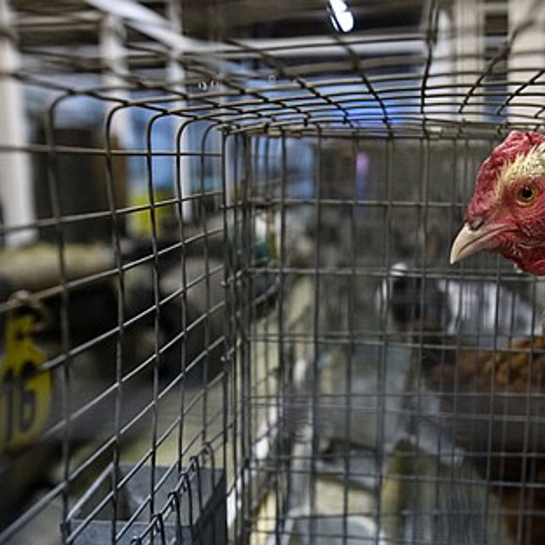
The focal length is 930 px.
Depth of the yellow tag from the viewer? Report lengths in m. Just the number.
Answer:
0.502
